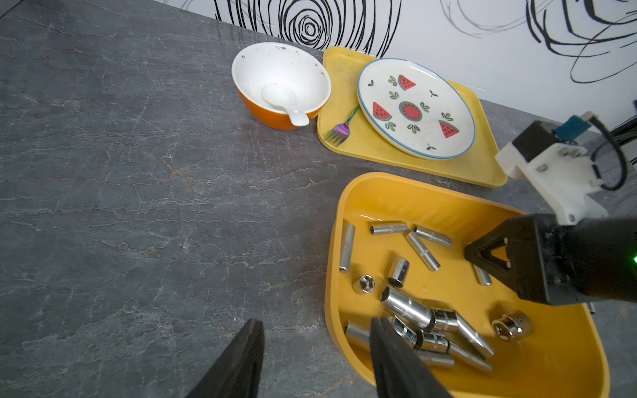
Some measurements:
- If the photo were mistakenly rotated 180 degrees and then flipped top-to-bottom, which side of centre would the slim dull steel socket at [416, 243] be on, left or right?
= left
- Right or left: which direction should I push the slim dull steel socket to widen its gap from the photo's centre line?
= right
